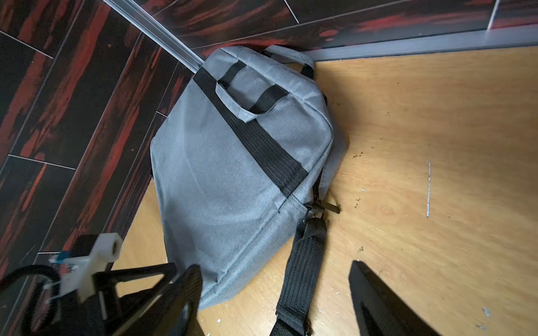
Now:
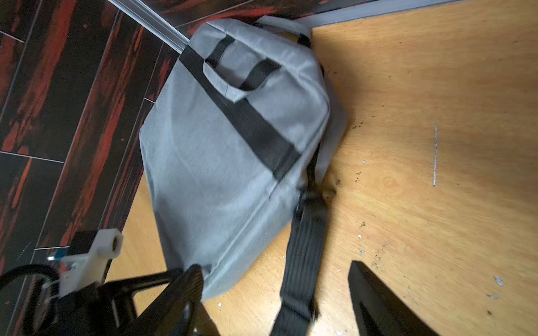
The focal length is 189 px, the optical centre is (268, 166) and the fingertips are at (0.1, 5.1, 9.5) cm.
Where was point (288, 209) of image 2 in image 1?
[295, 222]
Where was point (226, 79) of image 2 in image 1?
[237, 101]
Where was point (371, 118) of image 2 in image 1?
[370, 149]
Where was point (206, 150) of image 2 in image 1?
[214, 163]
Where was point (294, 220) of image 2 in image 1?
[296, 237]
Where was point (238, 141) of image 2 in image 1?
[246, 157]
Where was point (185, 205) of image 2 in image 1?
[190, 213]
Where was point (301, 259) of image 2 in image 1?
[299, 275]
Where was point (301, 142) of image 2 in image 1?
[308, 163]
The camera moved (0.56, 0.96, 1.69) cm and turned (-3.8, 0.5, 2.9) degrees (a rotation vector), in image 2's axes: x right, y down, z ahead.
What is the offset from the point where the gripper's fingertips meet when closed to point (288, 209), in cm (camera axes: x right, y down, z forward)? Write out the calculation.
Same point in image 1: (295, 222)
Lens distortion: small
With the camera's turn undone = (295, 222) rotated by (3.8, -0.5, -2.9) degrees = (295, 207)
Shift in x = 295 - 288 = 7 px, too small to triangulate
Depth: about 20.2 cm
Right of the camera: about 2.2 cm
Down from the camera: about 4.2 cm
Offset = (right, down, depth) - fingertips = (2.2, 4.2, 20.2) - (0.1, 5.1, 9.5) = (2.1, -0.9, 10.7) cm
Between the fingers? no
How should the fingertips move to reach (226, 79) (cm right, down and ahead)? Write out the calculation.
Same point in image 1: (237, 101)
Lens distortion: small, but non-square pixels can throw off triangulation
Depth: about 26.0 cm
Right of the camera: about -5.9 cm
Down from the camera: about -11.2 cm
Offset = (right, down, depth) - fingertips = (-5.9, -11.2, 26.0) - (0.1, 5.1, 9.5) = (-6.0, -16.3, 16.5) cm
Between the fingers? no
